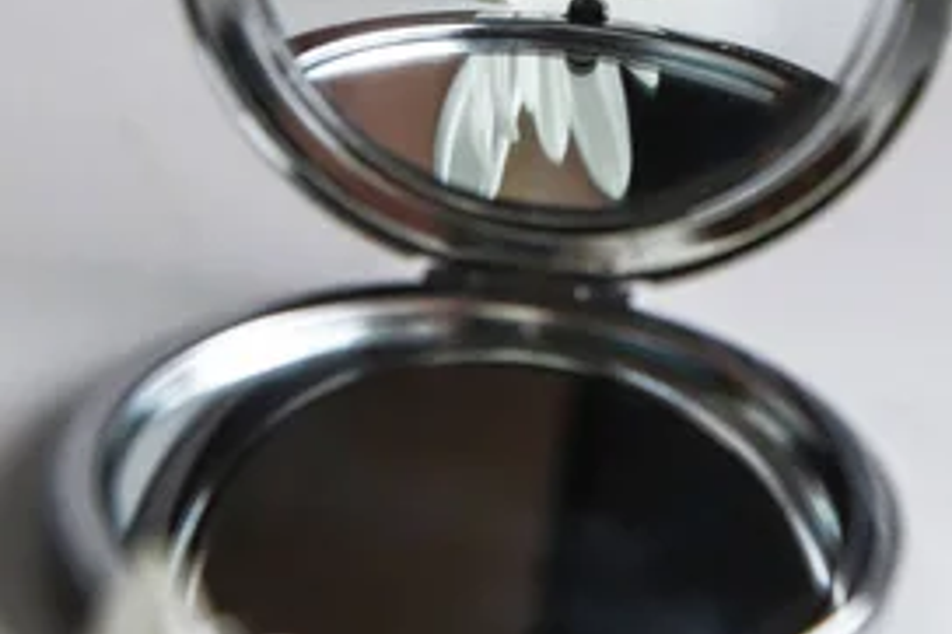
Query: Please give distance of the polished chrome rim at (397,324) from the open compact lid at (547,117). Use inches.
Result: 1.2
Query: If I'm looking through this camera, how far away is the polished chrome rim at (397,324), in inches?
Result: 13.6
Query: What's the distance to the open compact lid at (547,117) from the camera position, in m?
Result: 0.369
